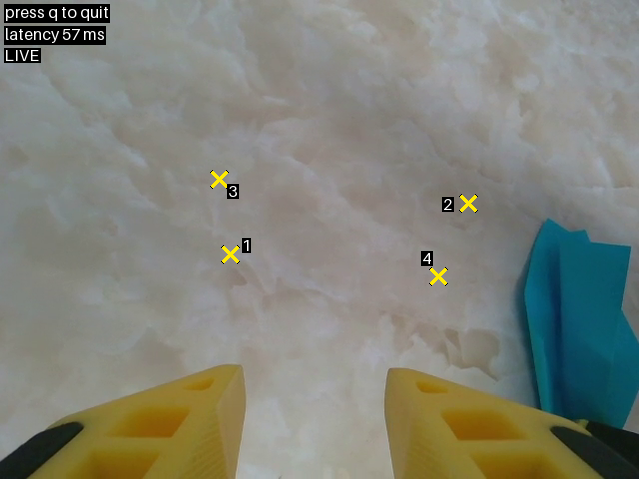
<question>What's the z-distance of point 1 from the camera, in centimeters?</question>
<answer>The depth of point 1 is 20.8 centimetres.</answer>
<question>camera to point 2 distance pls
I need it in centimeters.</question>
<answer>Along the camera's viewing axis, point 2 is 25.8 centimetres out.</answer>
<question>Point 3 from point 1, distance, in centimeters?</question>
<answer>Taking depth into account, point 3 and point 1 are 4.2 centimetres apart.</answer>
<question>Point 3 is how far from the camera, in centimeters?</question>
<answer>The range from the camera to point 3 is 21.5 centimetres.</answer>
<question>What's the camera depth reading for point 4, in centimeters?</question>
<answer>By my estimate, point 4 is 24.1 centimetres from the camera.</answer>
